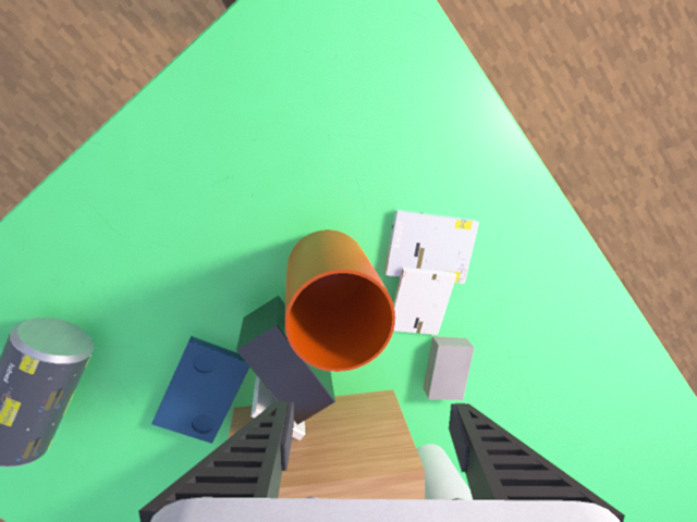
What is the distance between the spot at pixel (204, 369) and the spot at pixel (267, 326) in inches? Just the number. 4
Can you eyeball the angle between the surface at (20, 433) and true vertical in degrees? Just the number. 68
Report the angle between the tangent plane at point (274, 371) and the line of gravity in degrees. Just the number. 90
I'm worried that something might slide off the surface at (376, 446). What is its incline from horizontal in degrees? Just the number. 90
